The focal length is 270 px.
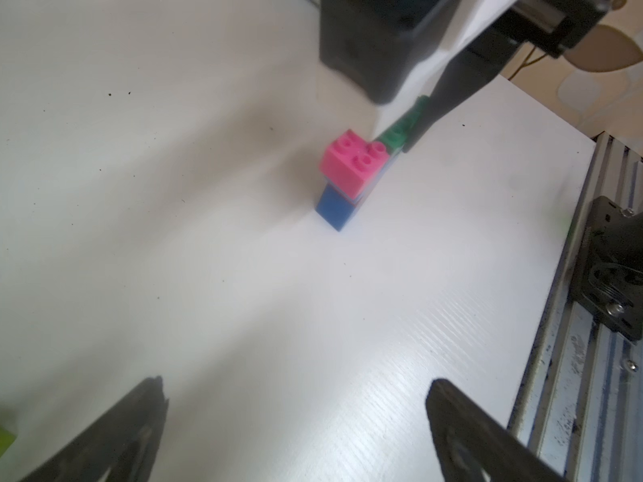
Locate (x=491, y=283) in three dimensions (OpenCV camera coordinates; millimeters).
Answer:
(164, 39, 281)

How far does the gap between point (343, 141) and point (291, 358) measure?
14.3cm

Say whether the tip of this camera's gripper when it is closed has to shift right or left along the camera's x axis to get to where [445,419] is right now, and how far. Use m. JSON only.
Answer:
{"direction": "right", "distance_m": 0.047}

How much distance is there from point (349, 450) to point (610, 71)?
66.0 cm

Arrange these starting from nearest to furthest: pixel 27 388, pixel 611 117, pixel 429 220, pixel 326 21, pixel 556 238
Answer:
pixel 326 21, pixel 27 388, pixel 429 220, pixel 556 238, pixel 611 117

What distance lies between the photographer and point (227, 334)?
0.185m

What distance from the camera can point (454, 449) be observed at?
86 mm

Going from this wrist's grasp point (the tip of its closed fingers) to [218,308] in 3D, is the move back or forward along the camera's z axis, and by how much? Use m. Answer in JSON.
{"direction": "forward", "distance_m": 0.096}

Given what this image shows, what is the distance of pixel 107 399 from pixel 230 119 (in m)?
0.246

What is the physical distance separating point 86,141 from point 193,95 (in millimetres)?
111

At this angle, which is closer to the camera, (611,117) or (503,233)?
(503,233)

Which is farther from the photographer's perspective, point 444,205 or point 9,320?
point 444,205

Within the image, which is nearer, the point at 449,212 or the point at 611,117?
the point at 449,212

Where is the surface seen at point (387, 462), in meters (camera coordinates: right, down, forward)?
(0.042, 0.137, 0.184)

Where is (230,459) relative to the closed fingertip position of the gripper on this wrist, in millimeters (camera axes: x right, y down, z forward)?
(-46, 73, 62)

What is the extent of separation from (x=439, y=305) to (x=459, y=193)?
140mm

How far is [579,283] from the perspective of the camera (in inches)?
12.02

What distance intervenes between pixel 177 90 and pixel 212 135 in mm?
69

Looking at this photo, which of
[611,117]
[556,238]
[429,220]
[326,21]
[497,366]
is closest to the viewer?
[326,21]

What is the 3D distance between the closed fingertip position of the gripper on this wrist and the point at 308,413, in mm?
103

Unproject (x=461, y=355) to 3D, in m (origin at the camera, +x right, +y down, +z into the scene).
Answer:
(0.115, 0.089, 0.236)

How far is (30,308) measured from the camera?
0.509 ft

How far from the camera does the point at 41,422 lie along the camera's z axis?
0.447ft

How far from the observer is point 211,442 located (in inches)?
6.19

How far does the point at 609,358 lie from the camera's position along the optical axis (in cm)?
28.1

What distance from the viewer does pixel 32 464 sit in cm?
12.9

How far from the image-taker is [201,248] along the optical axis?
20.6cm
